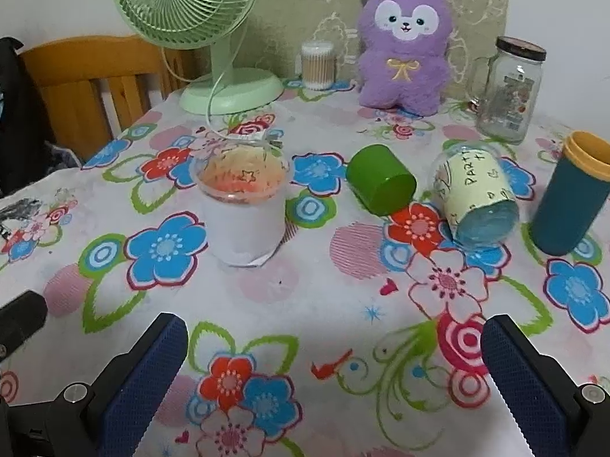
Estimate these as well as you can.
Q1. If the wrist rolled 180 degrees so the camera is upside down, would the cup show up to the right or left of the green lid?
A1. left

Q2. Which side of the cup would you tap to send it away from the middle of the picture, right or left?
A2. left

